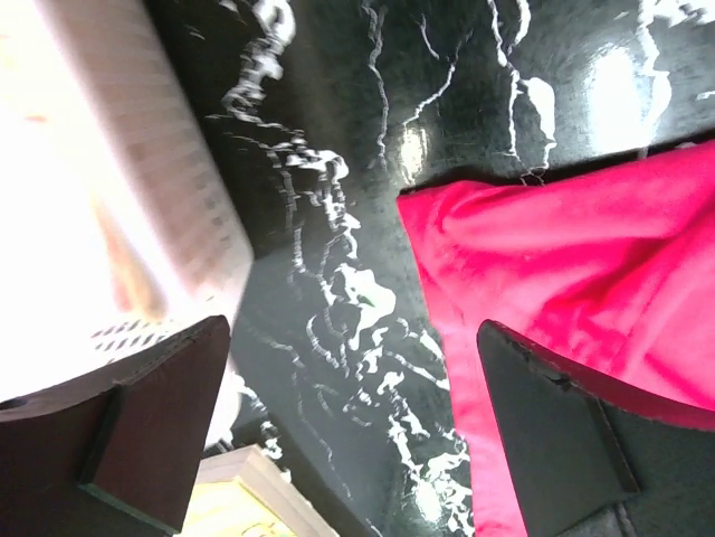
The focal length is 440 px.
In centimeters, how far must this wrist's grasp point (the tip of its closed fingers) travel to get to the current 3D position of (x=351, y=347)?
12.7

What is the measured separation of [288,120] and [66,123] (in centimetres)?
10.8

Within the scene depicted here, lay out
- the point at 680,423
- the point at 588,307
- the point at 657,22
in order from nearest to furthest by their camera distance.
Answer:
the point at 680,423, the point at 657,22, the point at 588,307

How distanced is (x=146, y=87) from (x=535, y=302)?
0.20m

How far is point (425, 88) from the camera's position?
0.19 metres

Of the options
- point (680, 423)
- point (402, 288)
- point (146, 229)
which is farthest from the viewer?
point (402, 288)

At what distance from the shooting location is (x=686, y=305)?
207 millimetres

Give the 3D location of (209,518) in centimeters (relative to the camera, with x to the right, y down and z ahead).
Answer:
(-12.4, 20.3, 35.7)

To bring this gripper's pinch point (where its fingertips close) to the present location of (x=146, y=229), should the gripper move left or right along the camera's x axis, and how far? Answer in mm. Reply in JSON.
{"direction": "left", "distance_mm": 65}

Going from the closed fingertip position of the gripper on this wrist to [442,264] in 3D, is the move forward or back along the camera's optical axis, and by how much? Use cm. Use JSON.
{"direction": "forward", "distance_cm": 6.0}

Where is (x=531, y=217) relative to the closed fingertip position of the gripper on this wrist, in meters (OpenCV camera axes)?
(0.077, -0.043, 0.041)

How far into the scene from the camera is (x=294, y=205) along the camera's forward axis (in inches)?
9.34

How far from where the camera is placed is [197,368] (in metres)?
0.12

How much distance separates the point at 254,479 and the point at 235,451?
33 mm

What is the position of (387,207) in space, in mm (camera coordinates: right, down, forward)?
(14, -33, 224)

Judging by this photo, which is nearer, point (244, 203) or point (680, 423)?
point (680, 423)

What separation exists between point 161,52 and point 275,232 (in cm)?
10.3

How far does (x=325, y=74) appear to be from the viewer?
20.2cm

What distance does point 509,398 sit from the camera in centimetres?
12.0

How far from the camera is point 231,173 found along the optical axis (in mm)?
238

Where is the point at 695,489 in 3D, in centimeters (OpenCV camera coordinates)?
(4.5, 2.9, 5.7)

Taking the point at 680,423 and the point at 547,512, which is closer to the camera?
the point at 680,423

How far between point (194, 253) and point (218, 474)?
0.23 m

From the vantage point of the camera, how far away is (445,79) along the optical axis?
19.0 cm

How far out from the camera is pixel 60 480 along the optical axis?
0.213 ft

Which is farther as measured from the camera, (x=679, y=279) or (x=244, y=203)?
(x=244, y=203)

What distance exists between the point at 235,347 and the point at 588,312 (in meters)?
0.22
